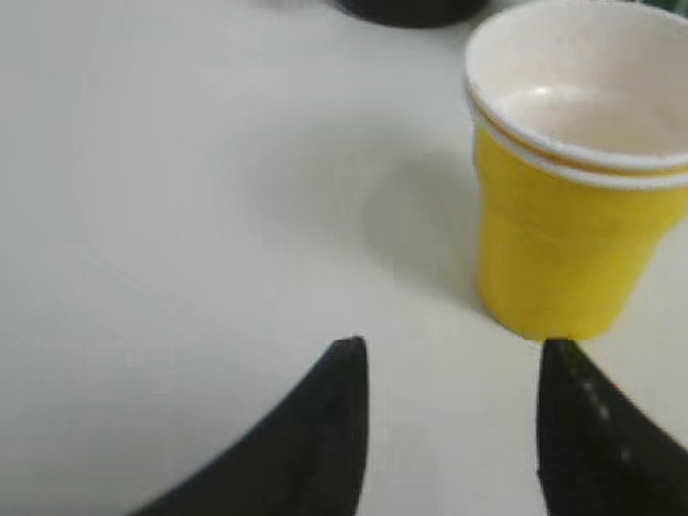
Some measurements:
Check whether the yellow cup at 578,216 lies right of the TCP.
Yes.
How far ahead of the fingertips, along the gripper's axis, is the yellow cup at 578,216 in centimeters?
4
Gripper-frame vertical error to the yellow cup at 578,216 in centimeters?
up by 2
